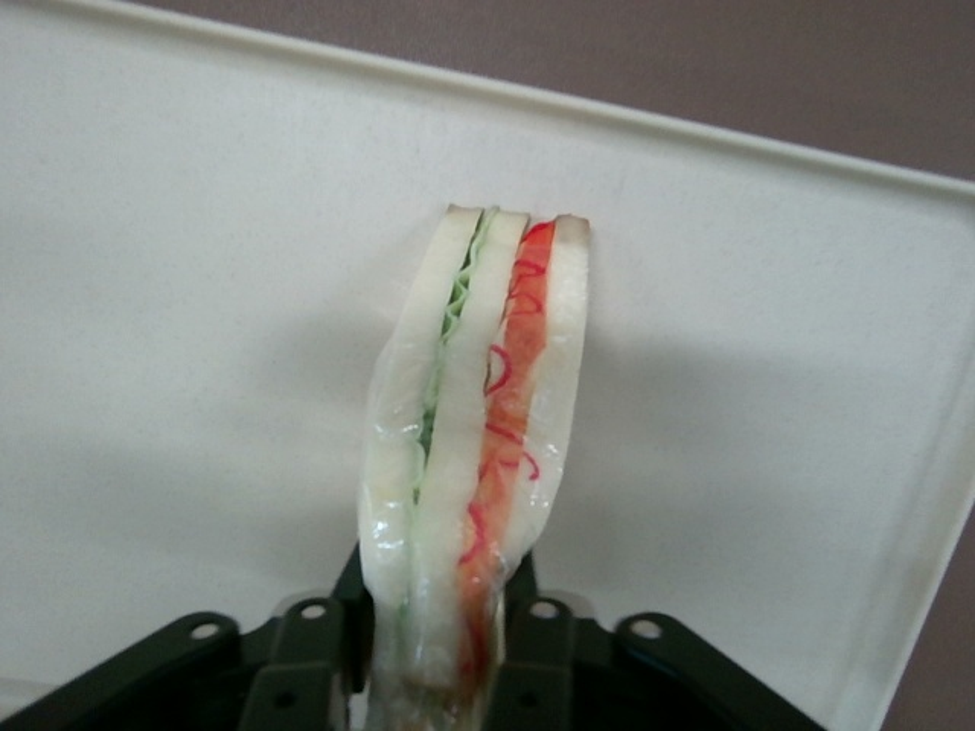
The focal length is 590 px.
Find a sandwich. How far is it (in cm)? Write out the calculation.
Position in the image: (474, 442)
Edges: (362, 457), (558, 486)
Span in pixels = √((558 - 362)² + (486 - 457)²) = 198 px
Actual span ≈ 4.6 cm
Depth = focal length × actual span / span in pixels = 590 × 4.6 / 198 = 13.7 cm
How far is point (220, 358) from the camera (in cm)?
20.3
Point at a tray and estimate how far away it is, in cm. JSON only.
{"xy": [183, 305], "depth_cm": 19.8}
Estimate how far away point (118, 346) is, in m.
0.20
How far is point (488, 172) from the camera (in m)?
0.19
